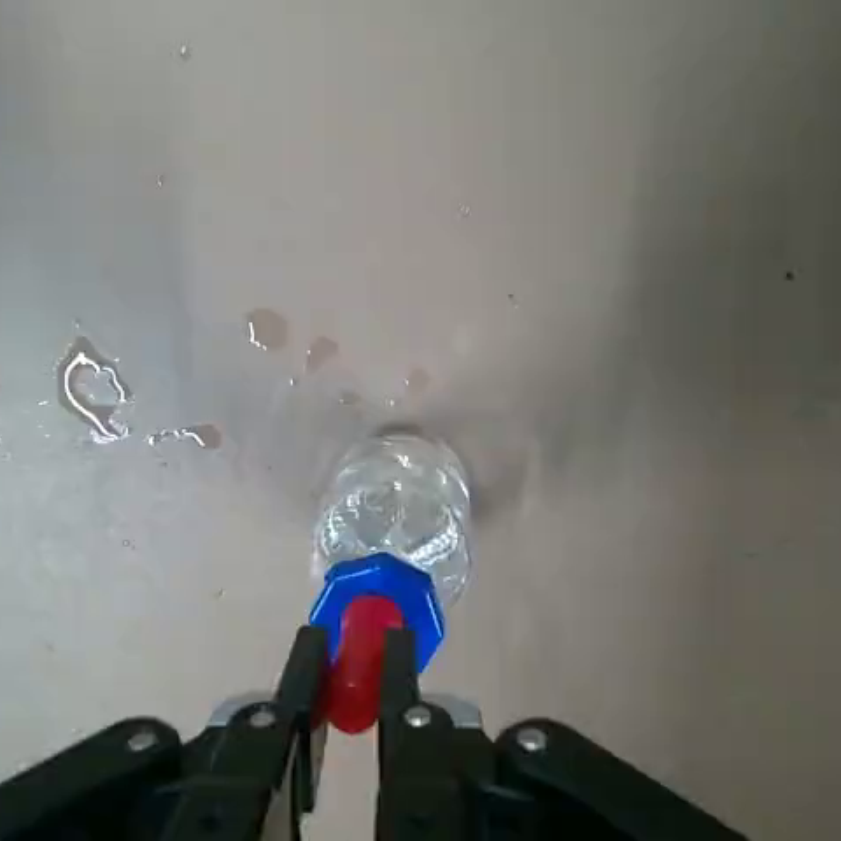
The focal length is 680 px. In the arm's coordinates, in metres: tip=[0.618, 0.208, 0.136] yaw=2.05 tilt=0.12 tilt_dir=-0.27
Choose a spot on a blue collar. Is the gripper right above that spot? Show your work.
Blue collar: pixel (414, 593)
Where the gripper would land: (359, 661)
Gap right in the image ≈ 0.012 m
Gap up in the image ≈ 0.006 m
Image right, in the arm's axes = (cos(yaw), sin(yaw)) = (cos(2.05), sin(2.05)) = (-0.461, 0.887)
Image up, in the arm's axes = (-sin(yaw), cos(yaw)) = (-0.887, -0.461)
Move = gap right × image right + gap up × image up = 0.012 × (-0.461, 0.887) + 0.006 × (-0.887, -0.461) = (-0.011, 0.008) m
Goal = tip + move = (0.618, 0.208) + (-0.011, 0.008) = (0.607, 0.216) m
Distance to move = √((-0.011)² + 0.008²) = 0.014 m
Lined up (within 0.02 m)? 0.014 < 0.02, so yes
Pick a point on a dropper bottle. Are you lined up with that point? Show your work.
Dropper bottle: pixel (391, 505)
Where the gripper would land: (359, 661)
Gap right in the image ≈ 0.002 m
Gap up in the image ≈ 0.014 m
Image right, in the arm's axes = (cos(yaw), sin(yaw)) = (cos(2.05), sin(2.05)) = (-0.461, 0.887)
Image up, in the arm's axes = (-sin(yaw), cos(yaw)) = (-0.887, -0.461)
Move = gap right × image right + gap up × image up = 0.002 × (-0.461, 0.887) + 0.014 × (-0.887, -0.461) = (-0.013, -0.005) m
Goal = tip + move = (0.618, 0.208) + (-0.013, -0.005) = (0.605, 0.203) m
Distance to move = √((-0.013)² + (-0.005)²) = 0.014 m
Lined up (within 0.02 m)? 0.014 < 0.02, so yes
